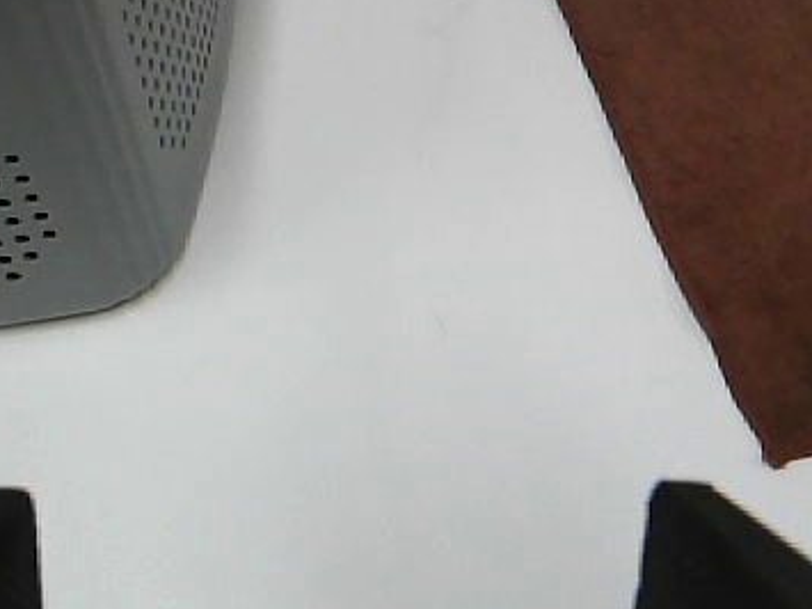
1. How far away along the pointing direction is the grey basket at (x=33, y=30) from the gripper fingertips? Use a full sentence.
The forward distance from the fingertips along the approach axis to the grey basket at (x=33, y=30) is 0.260 m.
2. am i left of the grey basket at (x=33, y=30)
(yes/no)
No
